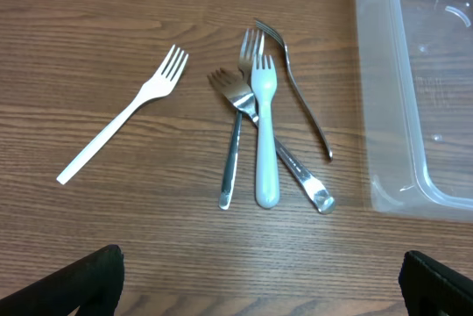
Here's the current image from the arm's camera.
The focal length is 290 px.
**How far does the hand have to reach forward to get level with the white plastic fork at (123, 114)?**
In the pointing direction, the distance still to close between the jaws and the white plastic fork at (123, 114) is 0.197m.

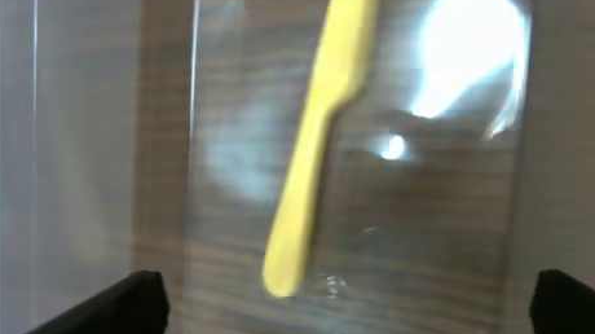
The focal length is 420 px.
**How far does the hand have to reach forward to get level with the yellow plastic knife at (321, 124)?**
In the pointing direction, the distance still to close between the jaws and the yellow plastic knife at (321, 124) is 0.113m.

